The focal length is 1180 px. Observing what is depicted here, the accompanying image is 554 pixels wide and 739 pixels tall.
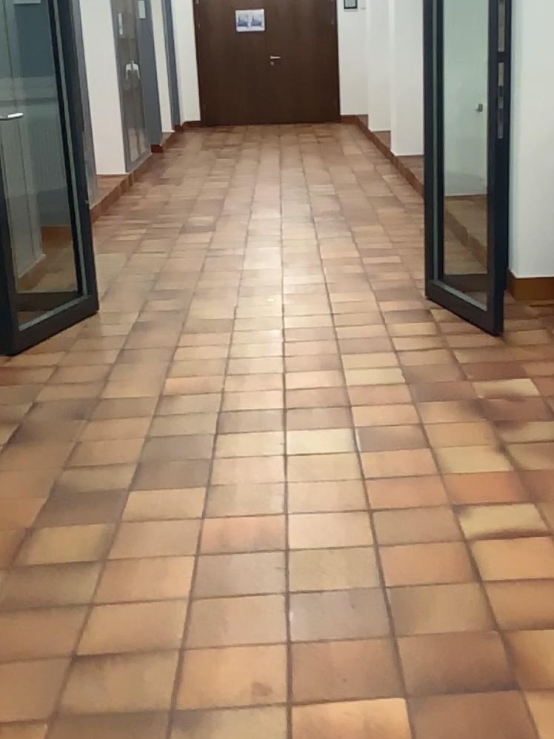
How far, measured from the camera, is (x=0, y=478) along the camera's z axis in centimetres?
386

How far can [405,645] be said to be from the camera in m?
2.70

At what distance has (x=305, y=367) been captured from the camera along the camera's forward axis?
482 centimetres

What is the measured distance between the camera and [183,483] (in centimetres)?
373

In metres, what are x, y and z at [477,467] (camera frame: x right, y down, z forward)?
(0.64, 0.31, 3.75)

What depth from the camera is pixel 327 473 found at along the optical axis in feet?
12.3

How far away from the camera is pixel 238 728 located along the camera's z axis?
7.96 feet

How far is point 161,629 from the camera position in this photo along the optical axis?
2855 mm

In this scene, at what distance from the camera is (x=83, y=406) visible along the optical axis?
452 centimetres

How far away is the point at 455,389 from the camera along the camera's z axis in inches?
178
